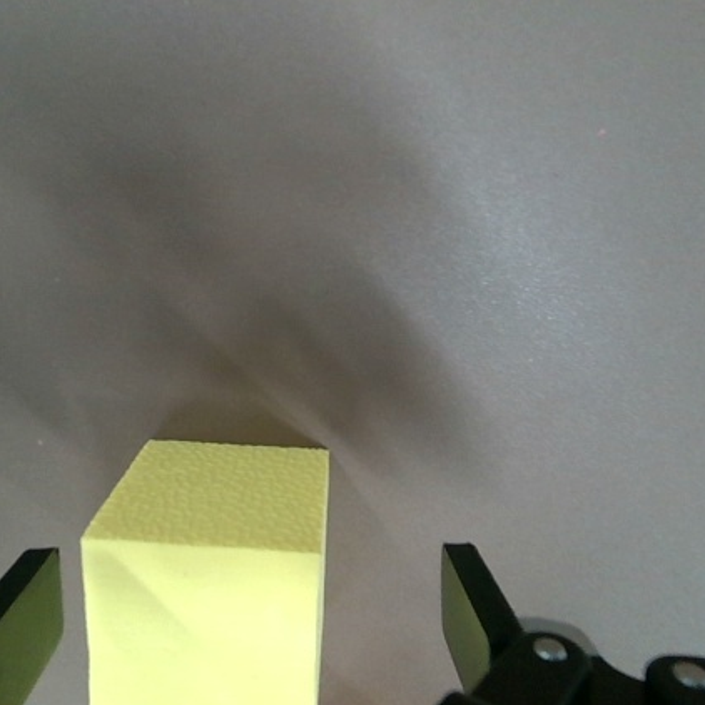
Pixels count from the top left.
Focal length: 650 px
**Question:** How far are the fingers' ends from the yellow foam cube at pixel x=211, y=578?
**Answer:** 12 mm

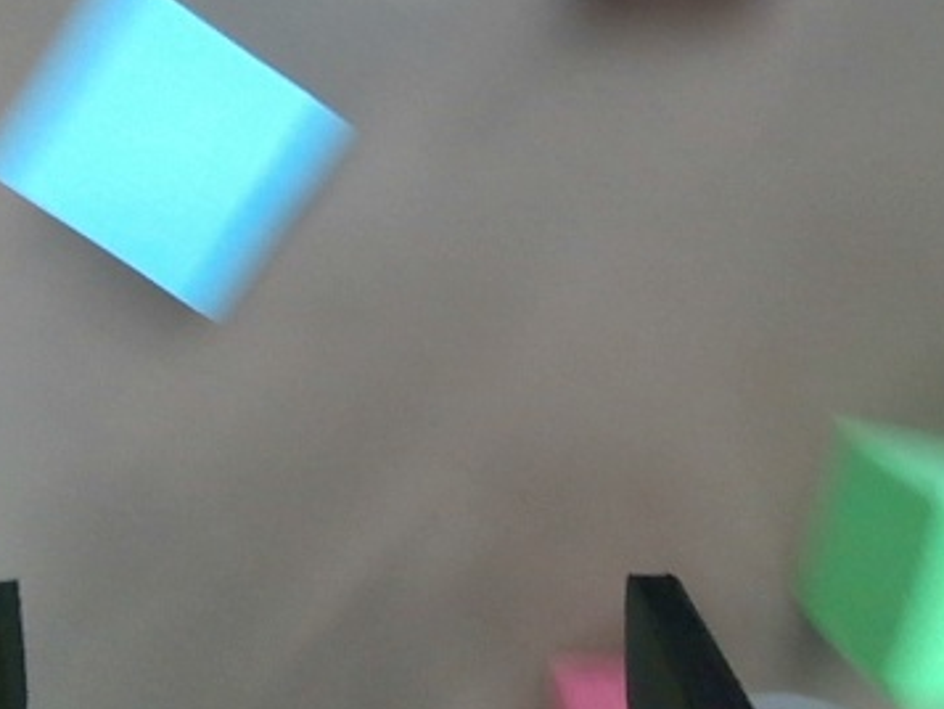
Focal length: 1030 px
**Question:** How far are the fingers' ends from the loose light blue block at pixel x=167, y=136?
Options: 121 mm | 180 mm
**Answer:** 121 mm

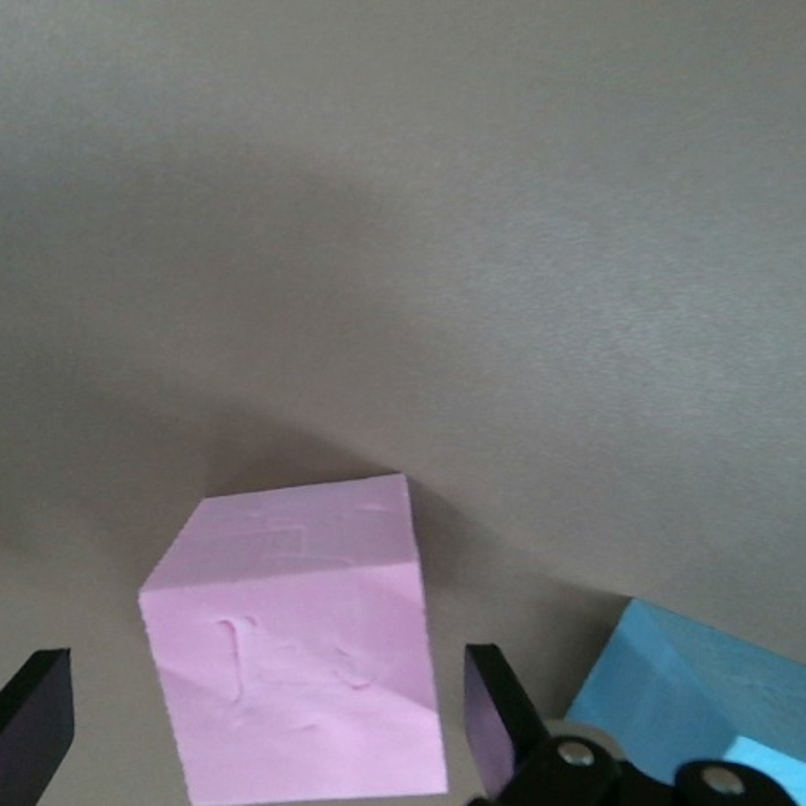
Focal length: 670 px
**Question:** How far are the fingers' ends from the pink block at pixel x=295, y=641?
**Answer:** 24 mm

